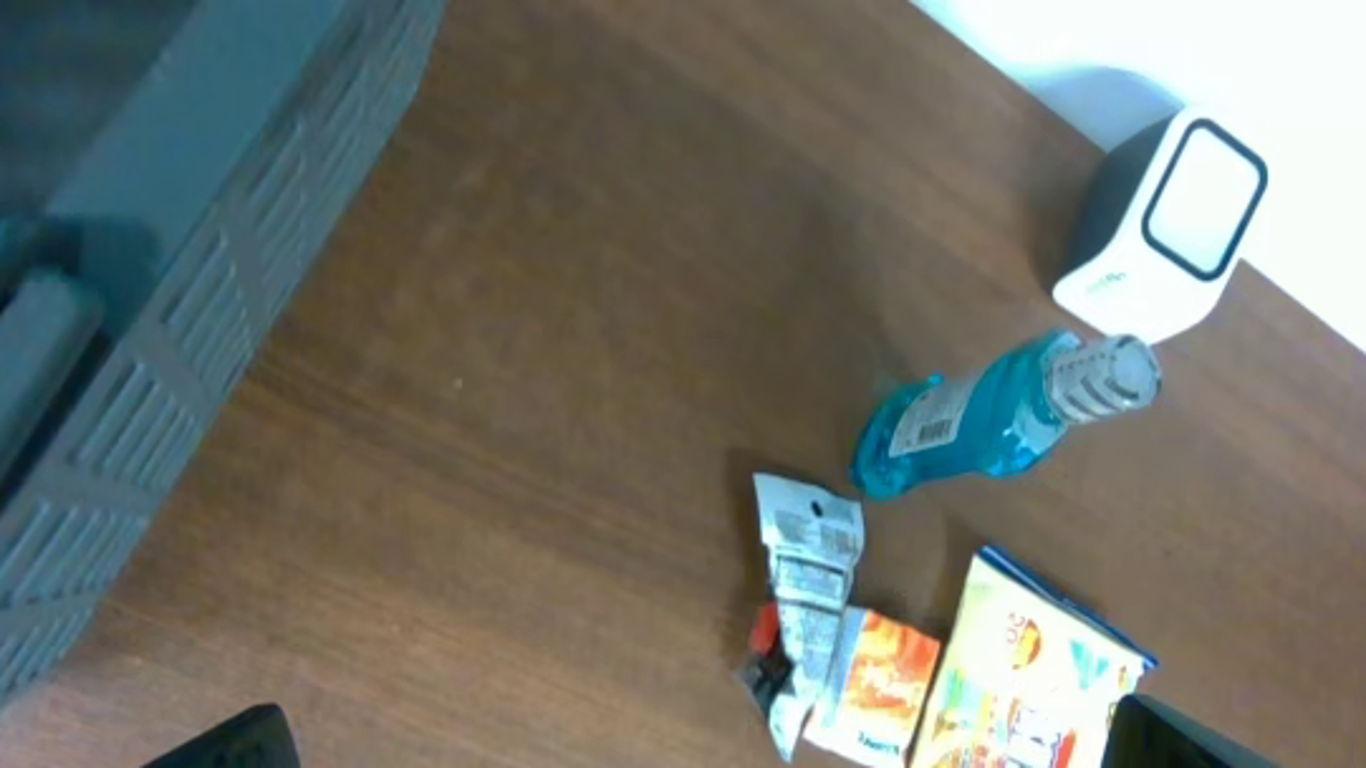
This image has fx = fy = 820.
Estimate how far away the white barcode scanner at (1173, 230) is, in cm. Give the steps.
Physical size ~ 10.0 cm
Edge pixels: (1086, 196), (1236, 255)
Size in the image = sqrt((1236 - 1086)**2 + (255 - 196)**2) = 161 px
Distance from the camera = focal length * physical size / size in the image = 820 * 10.0 / 161 = 50.9 cm
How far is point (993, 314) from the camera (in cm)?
52.8
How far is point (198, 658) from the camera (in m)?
0.340
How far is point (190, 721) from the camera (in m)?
0.335
